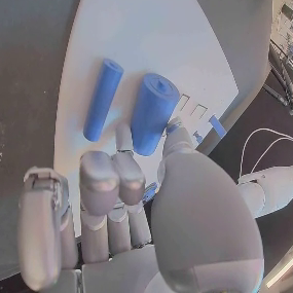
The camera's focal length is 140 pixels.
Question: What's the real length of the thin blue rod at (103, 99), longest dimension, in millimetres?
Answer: Around 49 millimetres

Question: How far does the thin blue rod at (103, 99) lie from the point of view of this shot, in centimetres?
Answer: Around 8.3 centimetres

